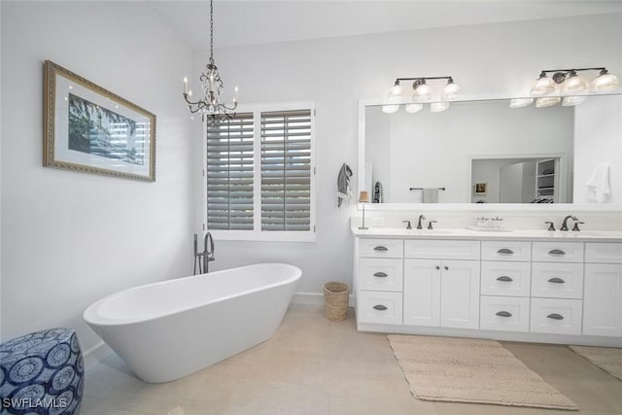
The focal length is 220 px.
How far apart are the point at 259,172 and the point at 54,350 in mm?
2019

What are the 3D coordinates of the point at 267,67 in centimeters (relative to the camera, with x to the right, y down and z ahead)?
(-52, -167, 265)

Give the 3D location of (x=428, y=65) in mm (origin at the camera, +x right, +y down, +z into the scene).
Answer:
(1287, -1559, 2441)

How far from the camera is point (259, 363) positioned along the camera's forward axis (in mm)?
1659

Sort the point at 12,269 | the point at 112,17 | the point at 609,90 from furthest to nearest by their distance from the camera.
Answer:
the point at 609,90, the point at 112,17, the point at 12,269

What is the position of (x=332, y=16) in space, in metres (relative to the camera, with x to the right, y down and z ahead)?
(0.22, -1.93, 2.24)

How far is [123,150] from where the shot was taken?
6.10 ft

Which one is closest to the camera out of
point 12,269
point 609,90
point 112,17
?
point 12,269

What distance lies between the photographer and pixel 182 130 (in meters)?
2.57

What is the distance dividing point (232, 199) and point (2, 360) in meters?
1.94

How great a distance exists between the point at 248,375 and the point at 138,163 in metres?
1.97

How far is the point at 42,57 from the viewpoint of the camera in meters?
1.35

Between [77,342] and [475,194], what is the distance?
131 inches

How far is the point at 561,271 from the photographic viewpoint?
1820 millimetres

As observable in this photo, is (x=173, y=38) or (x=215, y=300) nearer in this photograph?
(x=215, y=300)

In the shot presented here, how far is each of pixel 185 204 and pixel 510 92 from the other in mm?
3780

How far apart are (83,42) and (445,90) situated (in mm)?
3130

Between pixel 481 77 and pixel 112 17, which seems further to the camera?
pixel 481 77

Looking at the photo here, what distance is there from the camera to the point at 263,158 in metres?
2.64

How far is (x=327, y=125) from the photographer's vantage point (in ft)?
8.45

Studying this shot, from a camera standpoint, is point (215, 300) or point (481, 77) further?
point (481, 77)

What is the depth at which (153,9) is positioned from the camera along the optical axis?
7.05 feet

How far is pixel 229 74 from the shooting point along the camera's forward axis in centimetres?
269
